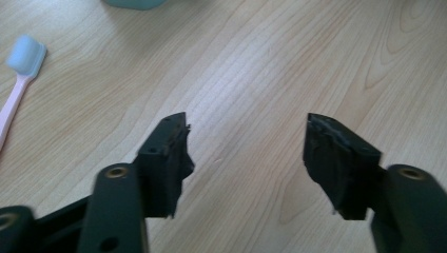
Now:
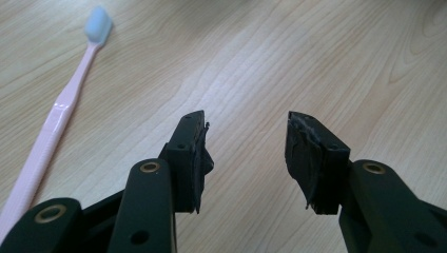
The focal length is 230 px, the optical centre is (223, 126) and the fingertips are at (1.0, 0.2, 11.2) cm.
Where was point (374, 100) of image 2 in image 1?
[349, 110]
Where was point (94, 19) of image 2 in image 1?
[18, 50]
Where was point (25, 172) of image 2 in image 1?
out of view
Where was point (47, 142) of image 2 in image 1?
out of view
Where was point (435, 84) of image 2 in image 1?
[418, 86]
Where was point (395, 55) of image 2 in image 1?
[371, 56]
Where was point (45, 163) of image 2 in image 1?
out of view
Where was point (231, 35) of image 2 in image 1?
[181, 52]
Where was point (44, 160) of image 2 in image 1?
out of view
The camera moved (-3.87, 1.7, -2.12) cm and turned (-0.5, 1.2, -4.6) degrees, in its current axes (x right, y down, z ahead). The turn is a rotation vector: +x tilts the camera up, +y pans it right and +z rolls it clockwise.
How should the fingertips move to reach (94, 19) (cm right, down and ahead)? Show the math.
Same point in image 1: (18, 50)
Lens distortion: small
With the camera's turn undone = (18, 50) rotated by (0.5, -1.2, 4.6) degrees = (16, 30)
Disparity in x = 16 - 94 = -78 px
Pixels from centre = 16 - 223 = -207 px
Depth = (focal length · move right - pixels from centre · move ahead) / disparity = (230 · (-3.87) - (-207) · (-2.12)) / (-78) = (-890.1 - 438.84) / (-78) = -1328.94 / (-78) = 17.0 cm
Right of the camera ≈ -9.6 cm
Down from the camera ≈ -8.1 cm
Offset = (right, down, depth) - fingertips = (-9.6, -8.1, 17.0) - (1.0, 0.2, 11.2) = (-10.6, -8.3, 5.8) cm
Between the fingers? no
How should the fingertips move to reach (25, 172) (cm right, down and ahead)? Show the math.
Same point in image 1: out of view, so can't triangulate
Estimated depth ≈ 14.3 cm
Right of the camera ≈ -12.5 cm
Down from the camera ≈ 2.9 cm
Offset = (right, down, depth) - fingertips = (-12.5, 2.9, 14.3) - (1.0, 0.2, 11.2) = (-13.5, 2.7, 3.1) cm
Between the fingers? no
